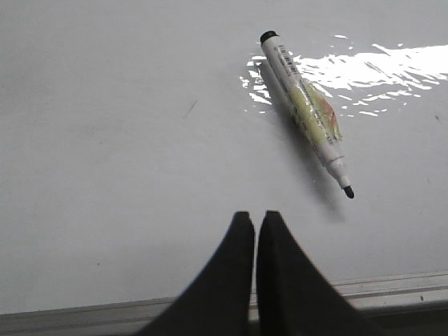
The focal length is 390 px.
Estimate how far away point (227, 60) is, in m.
0.30
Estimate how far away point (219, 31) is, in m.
0.31
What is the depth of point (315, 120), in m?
0.26
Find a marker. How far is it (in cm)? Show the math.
Location: (312, 111)
Opposite edges: (263, 35), (345, 164)
Apparent size = √((345 − 263)² + (164 − 35)²) = 153 px
Actual size ≈ 10.8 cm
Depth = focal length × actual size ÷ apparent size = 390 × 10.8 ÷ 153 = 27.5 cm
